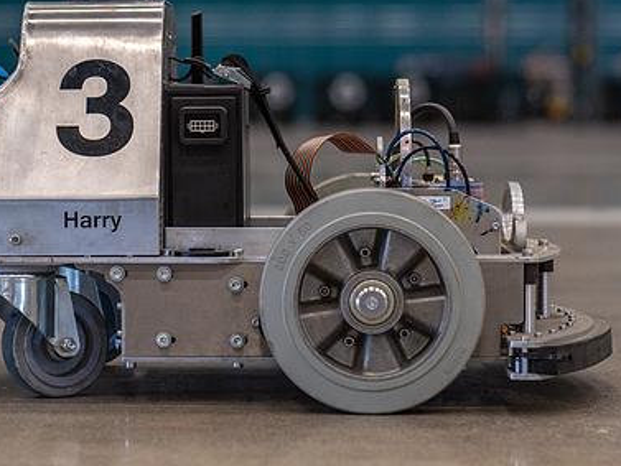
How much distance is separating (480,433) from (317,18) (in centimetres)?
4024

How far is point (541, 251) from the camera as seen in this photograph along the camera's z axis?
3.66 meters

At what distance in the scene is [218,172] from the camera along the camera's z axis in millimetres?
3455

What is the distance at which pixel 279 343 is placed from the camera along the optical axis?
3301mm

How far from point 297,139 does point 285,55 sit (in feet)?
58.5

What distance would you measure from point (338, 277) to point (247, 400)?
20.0 inches

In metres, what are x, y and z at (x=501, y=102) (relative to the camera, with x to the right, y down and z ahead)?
(5.42, -3.70, 34.45)

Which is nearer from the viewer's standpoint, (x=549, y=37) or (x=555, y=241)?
(x=555, y=241)

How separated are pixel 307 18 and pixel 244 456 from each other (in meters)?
40.5

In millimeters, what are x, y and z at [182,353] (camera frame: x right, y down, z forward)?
(-364, 341, 3409)

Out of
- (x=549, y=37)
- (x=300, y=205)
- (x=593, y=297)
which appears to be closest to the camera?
(x=300, y=205)

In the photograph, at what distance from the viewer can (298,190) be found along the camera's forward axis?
3844 mm

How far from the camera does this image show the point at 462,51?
4261cm

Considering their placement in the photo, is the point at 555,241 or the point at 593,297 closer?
the point at 593,297

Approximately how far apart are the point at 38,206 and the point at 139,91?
0.43 meters

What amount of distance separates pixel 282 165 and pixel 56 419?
12.4 metres

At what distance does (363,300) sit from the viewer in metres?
3.26

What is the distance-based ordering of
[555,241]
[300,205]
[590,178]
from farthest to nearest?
[590,178], [555,241], [300,205]

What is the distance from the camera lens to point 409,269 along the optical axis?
3343mm

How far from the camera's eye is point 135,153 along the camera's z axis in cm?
337

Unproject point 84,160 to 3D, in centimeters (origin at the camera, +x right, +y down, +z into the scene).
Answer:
(-64, -20, 338)

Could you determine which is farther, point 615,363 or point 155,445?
point 615,363

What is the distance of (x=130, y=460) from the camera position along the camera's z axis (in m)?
2.92
